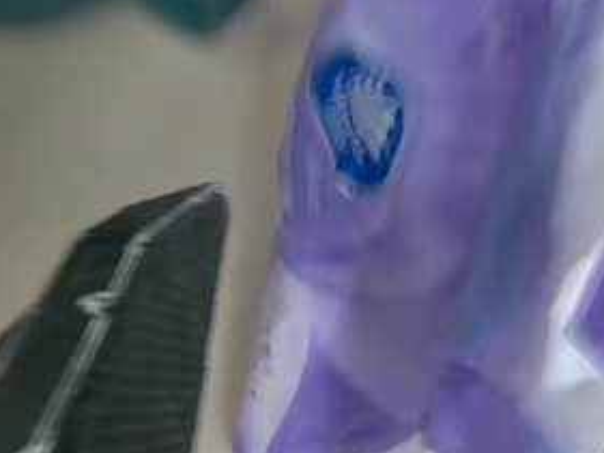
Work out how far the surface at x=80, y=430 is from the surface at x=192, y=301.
26 millimeters
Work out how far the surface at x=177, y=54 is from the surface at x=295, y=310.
60 millimeters
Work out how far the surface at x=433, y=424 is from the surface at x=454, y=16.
73 millimeters
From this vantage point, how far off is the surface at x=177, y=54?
179 millimeters
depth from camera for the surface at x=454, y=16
152 millimeters
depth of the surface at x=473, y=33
151 millimeters
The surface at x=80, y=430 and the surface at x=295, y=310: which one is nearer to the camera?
the surface at x=80, y=430
